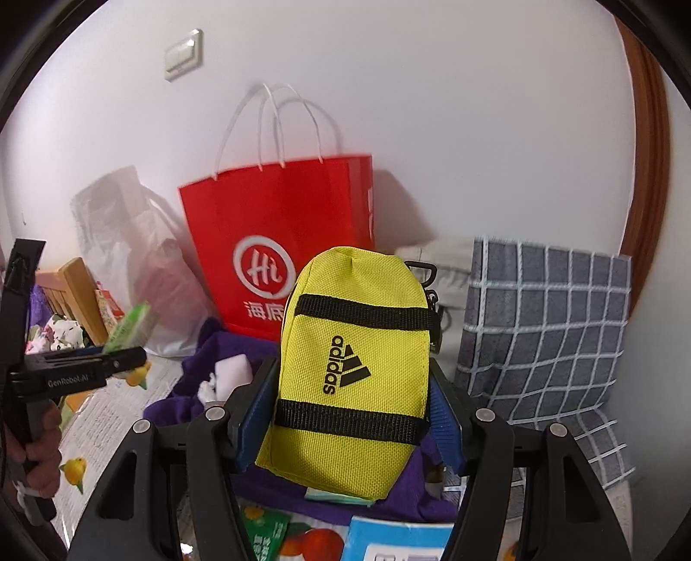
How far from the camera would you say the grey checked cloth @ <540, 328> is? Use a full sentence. From the viewpoint of this photo, the grey checked cloth @ <540, 328> is 223 mm away.
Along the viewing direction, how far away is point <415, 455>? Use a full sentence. The distance between the lens and point <415, 455> is 229 mm.
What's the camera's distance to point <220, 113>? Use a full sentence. From the viewpoint of this photo, point <220, 113> is 316 mm away.
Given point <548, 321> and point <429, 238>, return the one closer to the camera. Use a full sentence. Of the two, point <548, 321> and point <429, 238>, the one nearest the camera is point <548, 321>.
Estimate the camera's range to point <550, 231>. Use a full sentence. Point <550, 231> is at a depth of 329 mm.
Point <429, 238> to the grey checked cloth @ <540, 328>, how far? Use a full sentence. The segment joining point <429, 238> and the grey checked cloth @ <540, 328> has a length of 212 mm.
